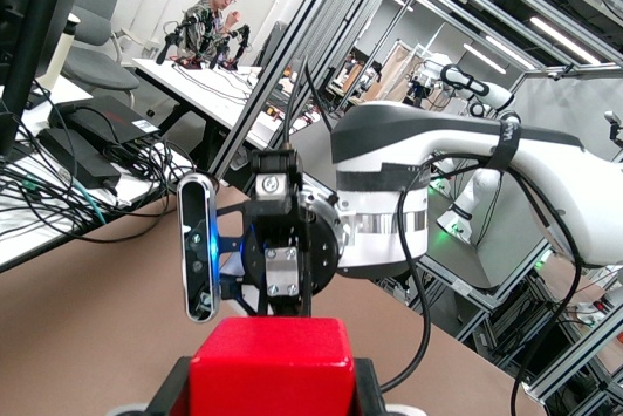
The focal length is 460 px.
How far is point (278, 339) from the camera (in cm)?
15.6
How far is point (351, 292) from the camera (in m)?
1.280
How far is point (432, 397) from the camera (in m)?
1.055
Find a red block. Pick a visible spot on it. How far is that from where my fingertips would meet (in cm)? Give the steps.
Where the fingertips would meet: pixel (273, 381), depth ≈ 16.4 cm
Red block: pixel (271, 380), depth ≈ 13.5 cm
Forward = object depth - fingertip depth = 13.5 - 16.4 = -2.9 cm
Right of the fingertips ≈ 0.1 cm
Down from the fingertips ≈ -1.2 cm
Distance = √(forward² + right² + down²) = √((-2.9)² + 0.1² + (-1.2)²) = 3.1 cm
